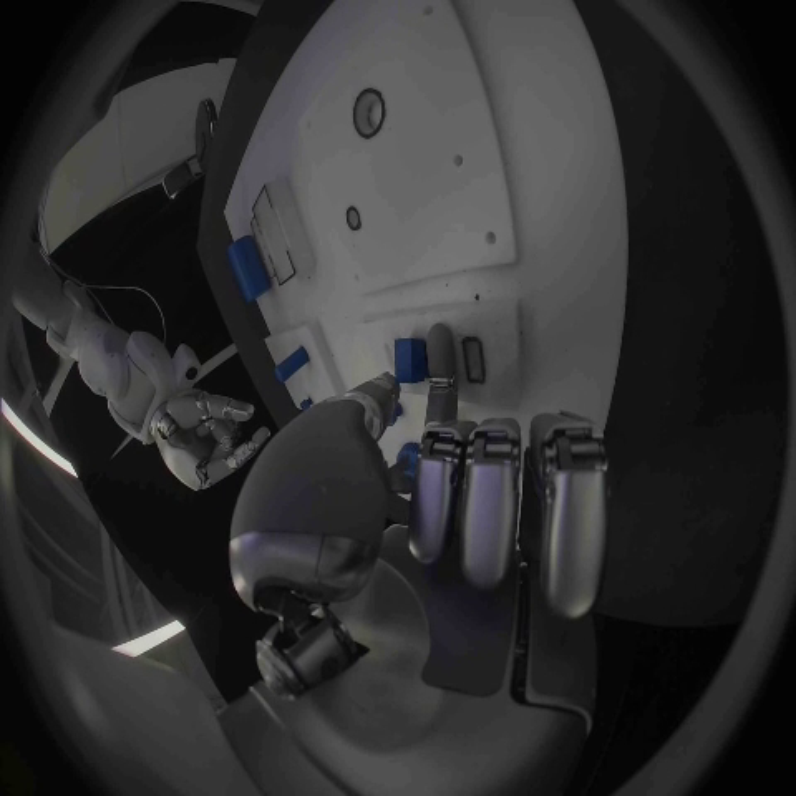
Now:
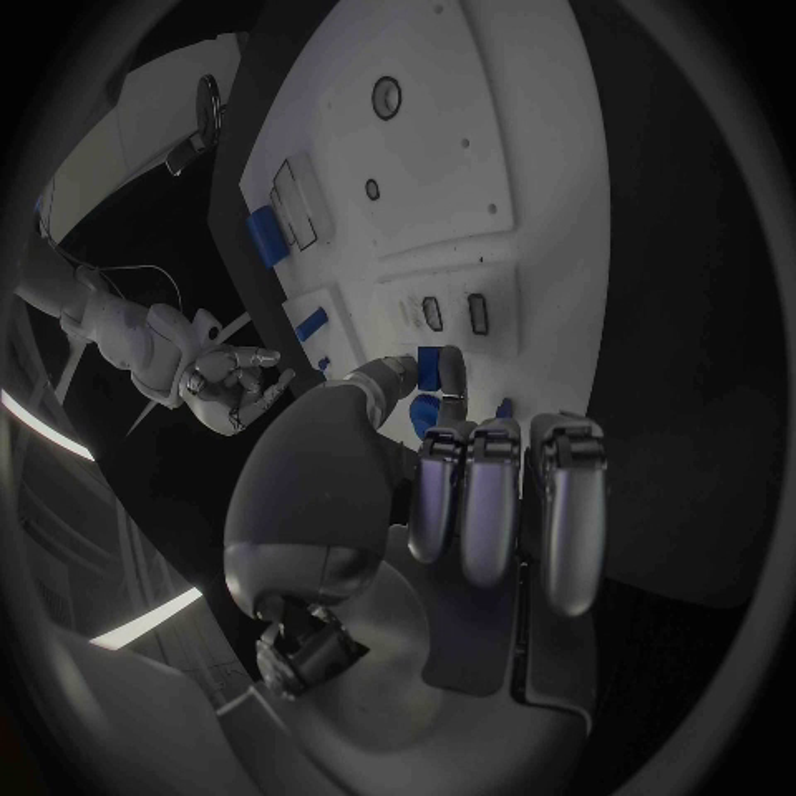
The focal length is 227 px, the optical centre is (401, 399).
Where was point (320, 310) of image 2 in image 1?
[302, 349]
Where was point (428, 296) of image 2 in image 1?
[416, 338]
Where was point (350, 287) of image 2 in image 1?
[332, 326]
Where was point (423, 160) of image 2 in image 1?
[410, 182]
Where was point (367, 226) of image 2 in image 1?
[348, 259]
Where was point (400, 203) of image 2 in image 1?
[384, 232]
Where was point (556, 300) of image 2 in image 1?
[563, 343]
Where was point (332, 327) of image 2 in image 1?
[314, 368]
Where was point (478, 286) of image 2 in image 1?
[473, 328]
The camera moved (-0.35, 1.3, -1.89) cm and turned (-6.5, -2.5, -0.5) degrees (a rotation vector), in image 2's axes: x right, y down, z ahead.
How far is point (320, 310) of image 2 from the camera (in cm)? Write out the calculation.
Same point in image 1: (302, 349)
Lens distortion: too large to triangulate
Estimated depth ≈ 24.7 cm
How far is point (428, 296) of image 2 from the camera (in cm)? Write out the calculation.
Same point in image 1: (416, 338)
Lens distortion: too large to triangulate
Estimated depth ≈ 15.6 cm
